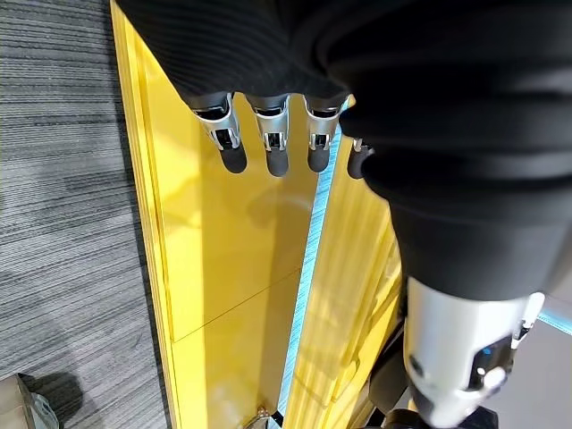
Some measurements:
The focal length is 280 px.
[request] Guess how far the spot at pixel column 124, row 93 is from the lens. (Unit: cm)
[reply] 33 cm
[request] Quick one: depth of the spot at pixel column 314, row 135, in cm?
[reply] 15 cm
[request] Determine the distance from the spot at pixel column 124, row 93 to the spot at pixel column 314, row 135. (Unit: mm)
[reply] 298 mm
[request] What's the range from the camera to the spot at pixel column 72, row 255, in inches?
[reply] 19 in
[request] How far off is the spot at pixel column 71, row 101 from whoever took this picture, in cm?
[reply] 41 cm
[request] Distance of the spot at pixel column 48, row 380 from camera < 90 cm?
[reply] Yes
